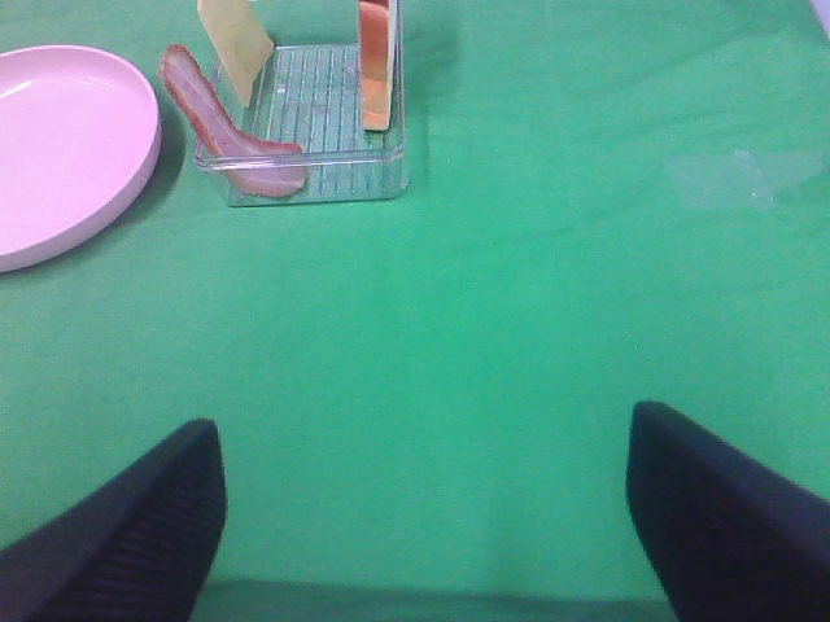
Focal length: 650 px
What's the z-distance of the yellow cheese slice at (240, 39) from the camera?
47.7 cm
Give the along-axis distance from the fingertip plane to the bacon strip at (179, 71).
30.4 cm
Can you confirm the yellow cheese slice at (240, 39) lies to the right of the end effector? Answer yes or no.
No
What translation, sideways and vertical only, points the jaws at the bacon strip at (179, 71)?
13.1 cm left; 5.3 cm up
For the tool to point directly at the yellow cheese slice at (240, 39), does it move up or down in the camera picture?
Up
